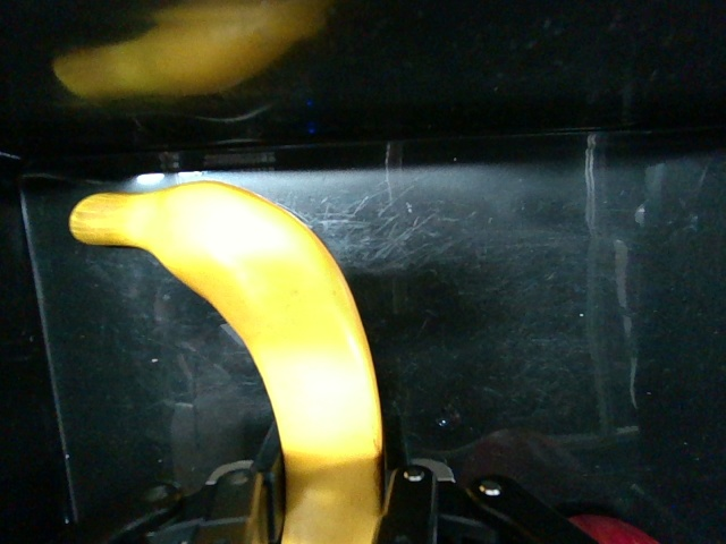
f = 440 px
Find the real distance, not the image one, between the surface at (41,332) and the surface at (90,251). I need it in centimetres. 3.5 centimetres
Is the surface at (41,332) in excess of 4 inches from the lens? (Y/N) Y
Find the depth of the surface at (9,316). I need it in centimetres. 14.9 centimetres
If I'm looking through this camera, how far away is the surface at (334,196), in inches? 6.3 inches
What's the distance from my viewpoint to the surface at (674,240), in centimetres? 17.2 centimetres
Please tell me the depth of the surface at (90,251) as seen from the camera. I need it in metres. 0.156 metres
